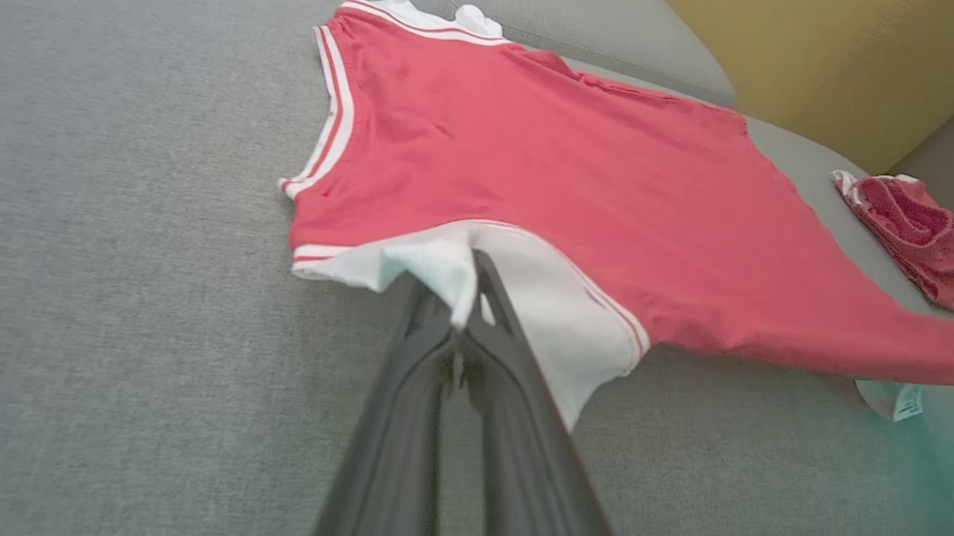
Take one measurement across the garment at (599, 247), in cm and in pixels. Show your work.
Real size ≈ 36.7 cm
Edge pixels: (321, 136), (937, 383)
Apparent size = √((937 - 321)² + (383 - 136)²) = 664 px
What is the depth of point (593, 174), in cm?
32.7
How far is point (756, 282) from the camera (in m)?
0.29
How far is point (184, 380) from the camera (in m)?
0.17
